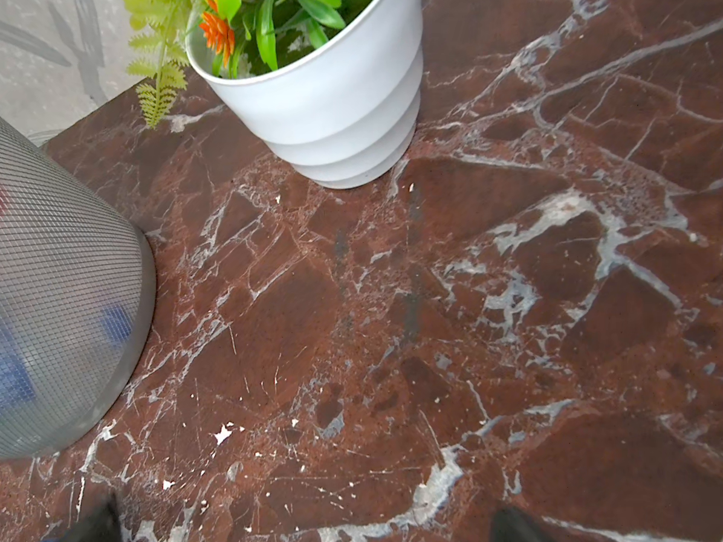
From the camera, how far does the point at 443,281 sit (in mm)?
249

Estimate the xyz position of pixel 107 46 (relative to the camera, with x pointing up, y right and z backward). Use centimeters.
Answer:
(24.0, -29.1, -43.9)

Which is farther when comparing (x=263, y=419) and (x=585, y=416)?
(x=263, y=419)

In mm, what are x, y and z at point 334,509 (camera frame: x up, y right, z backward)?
(-121, -16, -215)

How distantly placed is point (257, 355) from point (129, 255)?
133 millimetres

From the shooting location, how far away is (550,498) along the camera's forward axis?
0.194m

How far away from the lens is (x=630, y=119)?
25.6 centimetres

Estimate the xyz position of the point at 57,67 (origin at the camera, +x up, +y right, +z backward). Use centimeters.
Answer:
(22.4, -35.7, -44.1)

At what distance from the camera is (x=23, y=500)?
0.900 feet

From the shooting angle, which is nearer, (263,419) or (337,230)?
(263,419)

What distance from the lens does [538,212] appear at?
0.819ft

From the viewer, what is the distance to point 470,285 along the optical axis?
244mm

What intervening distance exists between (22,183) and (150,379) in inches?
5.84

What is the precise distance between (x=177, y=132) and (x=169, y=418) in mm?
262

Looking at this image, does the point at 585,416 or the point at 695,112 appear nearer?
the point at 585,416

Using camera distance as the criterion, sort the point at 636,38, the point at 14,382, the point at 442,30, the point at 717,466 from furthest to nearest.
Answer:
the point at 442,30 > the point at 636,38 > the point at 14,382 > the point at 717,466

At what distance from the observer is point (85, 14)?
1.341ft

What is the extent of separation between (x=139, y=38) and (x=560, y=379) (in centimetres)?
28.1

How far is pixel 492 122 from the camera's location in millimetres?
283

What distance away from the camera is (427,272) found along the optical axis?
0.835 feet

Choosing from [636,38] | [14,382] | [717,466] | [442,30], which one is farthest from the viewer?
[442,30]

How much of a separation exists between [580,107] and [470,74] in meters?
0.074

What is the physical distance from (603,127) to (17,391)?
37.8cm
